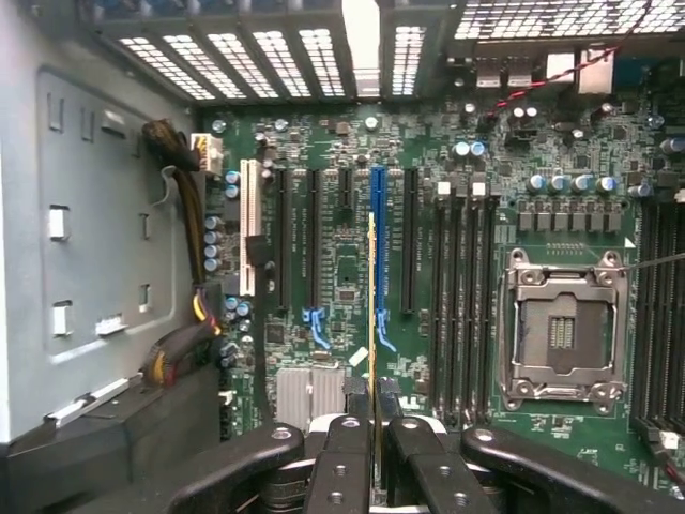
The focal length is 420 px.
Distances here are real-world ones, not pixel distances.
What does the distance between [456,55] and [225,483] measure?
239mm

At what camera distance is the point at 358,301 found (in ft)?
0.906

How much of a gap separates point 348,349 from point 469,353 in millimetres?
78

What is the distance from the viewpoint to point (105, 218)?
19.3 centimetres

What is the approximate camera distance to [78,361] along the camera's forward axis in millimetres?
177

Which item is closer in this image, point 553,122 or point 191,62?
point 191,62

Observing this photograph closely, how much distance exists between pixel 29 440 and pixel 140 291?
9.0cm

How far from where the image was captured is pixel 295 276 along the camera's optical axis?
279 millimetres

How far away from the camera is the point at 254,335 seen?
276mm

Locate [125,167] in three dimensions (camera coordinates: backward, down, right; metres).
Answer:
(-0.207, -0.047, -0.107)

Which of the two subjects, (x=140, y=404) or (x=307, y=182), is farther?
(x=307, y=182)

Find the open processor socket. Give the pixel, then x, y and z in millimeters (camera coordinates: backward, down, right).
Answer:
[564, 327], at (-262, 41, 140)

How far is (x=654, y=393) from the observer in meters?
0.256

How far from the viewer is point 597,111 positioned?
249 millimetres

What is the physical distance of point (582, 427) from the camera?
0.871ft

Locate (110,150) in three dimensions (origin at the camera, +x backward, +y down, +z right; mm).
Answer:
(-196, -52, -108)

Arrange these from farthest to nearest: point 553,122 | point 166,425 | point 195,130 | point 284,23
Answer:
point 195,130
point 553,122
point 166,425
point 284,23

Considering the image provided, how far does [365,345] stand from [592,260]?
15.1 centimetres

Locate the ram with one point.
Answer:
(370, 320)
